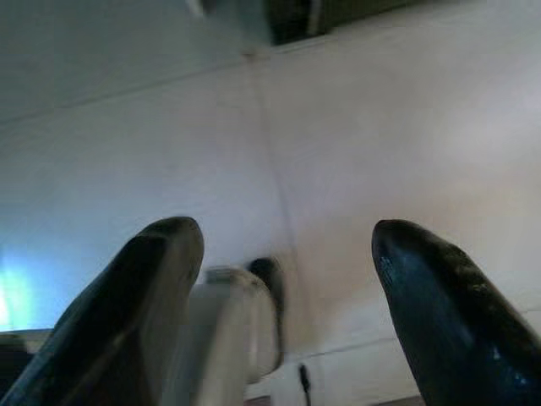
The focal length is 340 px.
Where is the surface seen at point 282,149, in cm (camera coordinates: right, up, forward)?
(2.3, 9.3, 64.2)

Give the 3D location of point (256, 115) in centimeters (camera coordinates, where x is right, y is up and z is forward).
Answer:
(-2.7, 16.0, 65.5)

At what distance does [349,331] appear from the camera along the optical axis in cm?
62.7

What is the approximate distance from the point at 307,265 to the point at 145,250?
584 millimetres

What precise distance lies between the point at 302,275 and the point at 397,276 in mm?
568

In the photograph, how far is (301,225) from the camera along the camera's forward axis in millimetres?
639

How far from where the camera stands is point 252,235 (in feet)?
2.14

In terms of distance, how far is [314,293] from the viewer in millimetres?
636

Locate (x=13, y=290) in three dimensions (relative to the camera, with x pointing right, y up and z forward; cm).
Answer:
(-53.9, -19.2, 71.6)

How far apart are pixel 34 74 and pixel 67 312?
1.07 m

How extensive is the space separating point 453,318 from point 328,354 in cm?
63.2

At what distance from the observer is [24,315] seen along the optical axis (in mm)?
708

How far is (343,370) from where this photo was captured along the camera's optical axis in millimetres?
628

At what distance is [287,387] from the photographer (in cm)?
63.8

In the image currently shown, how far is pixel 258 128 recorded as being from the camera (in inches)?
25.75

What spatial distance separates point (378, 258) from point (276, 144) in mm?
560

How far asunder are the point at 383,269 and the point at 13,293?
2.823ft

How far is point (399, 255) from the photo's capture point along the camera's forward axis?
8.4 cm
